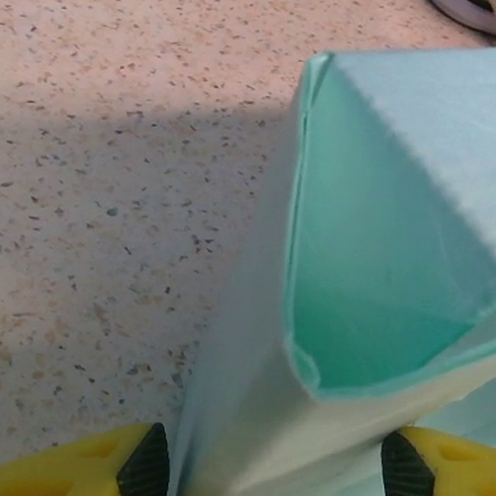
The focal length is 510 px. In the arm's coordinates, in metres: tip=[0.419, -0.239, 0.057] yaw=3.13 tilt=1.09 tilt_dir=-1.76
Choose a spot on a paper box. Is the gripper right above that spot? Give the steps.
Paper box: pixel (466, 205)
Going straight down, the gripper lands at: (275, 451)
Error right in the image ≈ 0.002 m
Error up in the image ≈ 0.012 m
Image right, in the arm's axes = (cos(yaw), sin(yaw)) = (cos(3.13), sin(3.13)) = (-1.000, 0.012)
Image up, in the arm's axes = (-sin(yaw), cos(yaw)) = (-0.012, -1.000)
Move = error right × image right + error up × image up = 0.002 × (-1.000, 0.012) + 0.012 × (-0.012, -1.000) = (-0.002, -0.012) m
Goal = tip + move = (0.419, -0.239) + (-0.002, -0.012) = (0.417, -0.251) m
Distance to move = √((-0.002)² + (-0.012)²) = 0.012 m
Lined up (within 0.02 m)? 0.012 < 0.02, so yes
